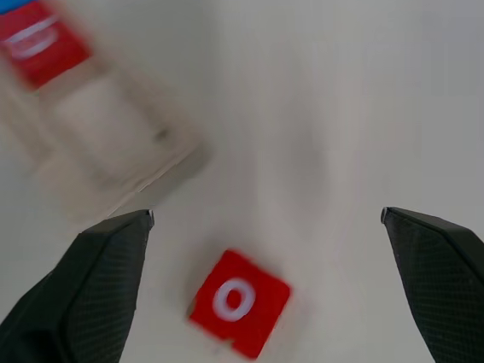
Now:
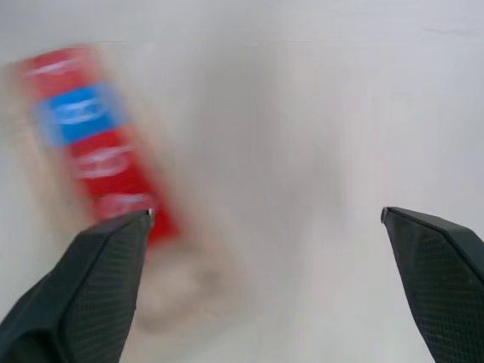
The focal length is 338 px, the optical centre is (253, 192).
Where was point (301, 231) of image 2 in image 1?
[309, 118]
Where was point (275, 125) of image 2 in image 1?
[282, 11]
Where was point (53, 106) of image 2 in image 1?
out of view
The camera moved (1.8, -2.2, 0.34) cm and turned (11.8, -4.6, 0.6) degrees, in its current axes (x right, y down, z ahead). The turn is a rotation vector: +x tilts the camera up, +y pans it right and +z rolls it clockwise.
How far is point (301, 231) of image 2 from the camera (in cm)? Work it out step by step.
Same point in image 1: (309, 118)
Lens distortion: small
Without the rotation = (309, 118) rotated by (-11.8, 4.6, -0.6) degrees = (335, 187)
Parallax in y = 187 - 231 = -44 px
Pixels from centre = 187 - 192 = -5 px
Depth = (focal length * move down - pixels from centre * move ahead) / parallax = (338 * (-2.2) - (-5) * 0.34) / (-44) = (-743.6 - (-1.7)) / (-44) = -741.9 / (-44) = 16.9 cm
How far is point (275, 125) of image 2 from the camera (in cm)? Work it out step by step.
Same point in image 1: (282, 11)
Lens distortion: small
Without the rotation = (282, 11) rotated by (-11.8, 4.6, -0.6) degrees = (305, 91)
Parallax in y = 91 - 125 = -34 px
Pixels from centre = 91 - 192 = -101 px
Depth = (focal length * move down - pixels from centre * move ahead) / parallax = (338 * (-2.2) - (-101) * 0.34) / (-34) = (-743.6 - (-34.34)) / (-34) = -709.26 / (-34) = 20.9 cm
